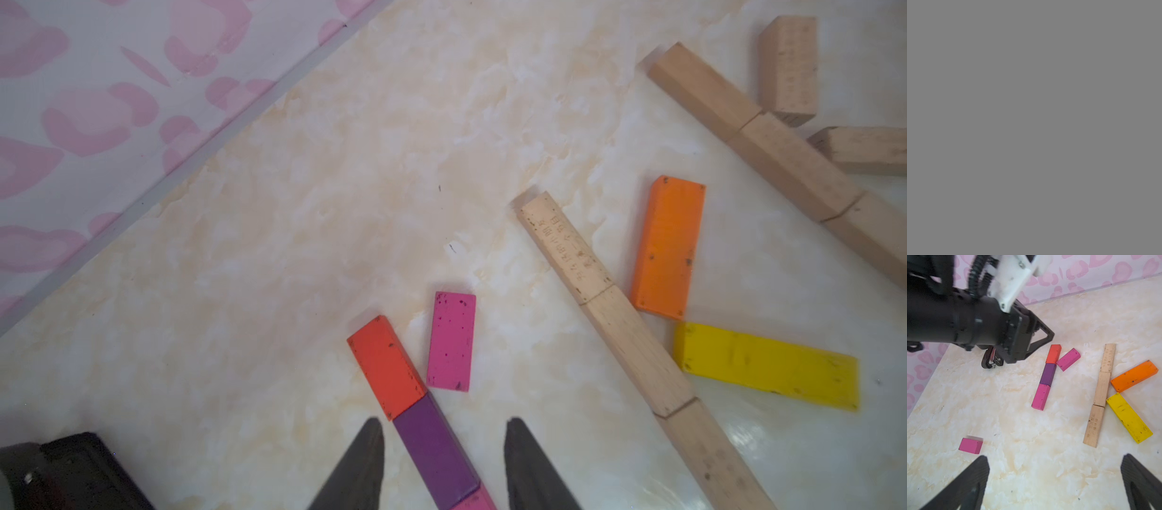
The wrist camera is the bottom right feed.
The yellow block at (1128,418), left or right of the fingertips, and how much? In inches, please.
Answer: right 5.6 in
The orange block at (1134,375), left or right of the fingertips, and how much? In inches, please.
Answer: right 6.7 in
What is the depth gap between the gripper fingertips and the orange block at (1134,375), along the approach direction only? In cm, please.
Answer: approx. 21.5 cm
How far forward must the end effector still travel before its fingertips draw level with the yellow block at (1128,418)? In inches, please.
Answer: approx. 6.1 in
